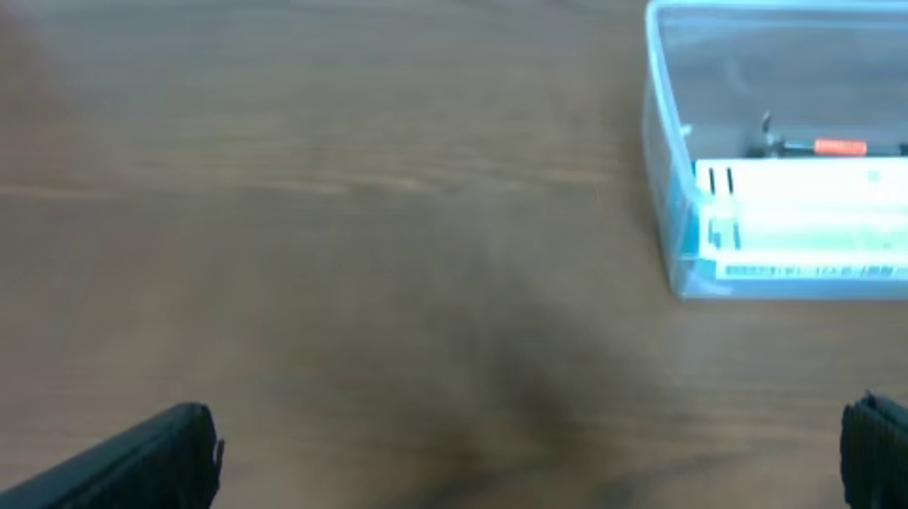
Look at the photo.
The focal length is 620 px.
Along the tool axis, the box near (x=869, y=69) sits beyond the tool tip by 15 in.
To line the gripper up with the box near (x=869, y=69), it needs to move 9 in right.
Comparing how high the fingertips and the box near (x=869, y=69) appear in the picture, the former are lower.
